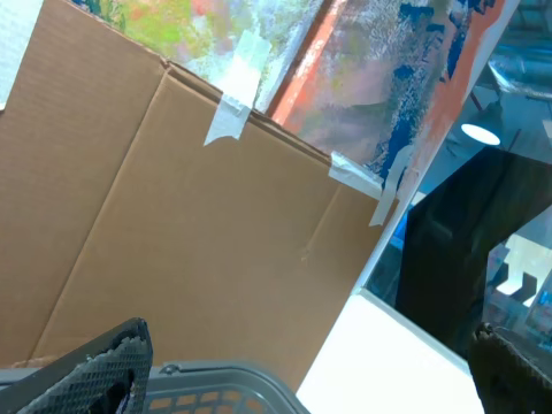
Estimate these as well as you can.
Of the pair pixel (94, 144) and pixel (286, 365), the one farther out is pixel (286, 365).
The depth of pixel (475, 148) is 0.79 meters.
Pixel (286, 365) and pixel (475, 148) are 0.64 meters apart.
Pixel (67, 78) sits 0.40 meters from the camera.
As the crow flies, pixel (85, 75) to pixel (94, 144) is 0.07 meters.
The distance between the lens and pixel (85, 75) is 0.41 meters.
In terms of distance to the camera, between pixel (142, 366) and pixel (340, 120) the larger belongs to pixel (340, 120).
